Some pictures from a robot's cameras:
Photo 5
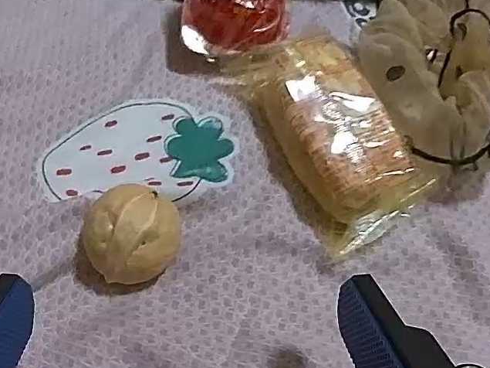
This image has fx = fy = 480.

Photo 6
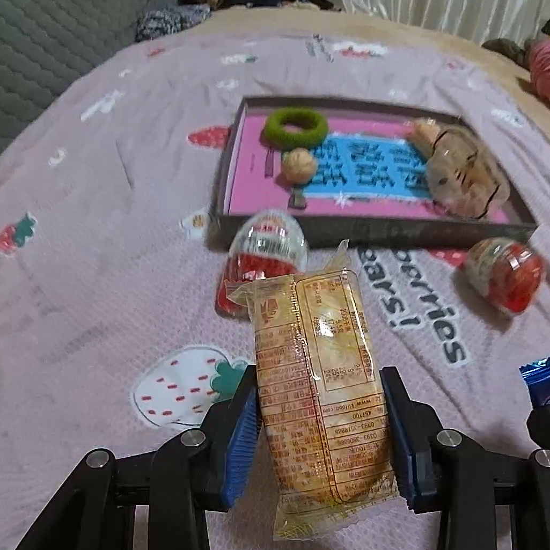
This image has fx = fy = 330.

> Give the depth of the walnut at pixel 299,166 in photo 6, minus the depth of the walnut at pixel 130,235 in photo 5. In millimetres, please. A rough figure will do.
141 millimetres.
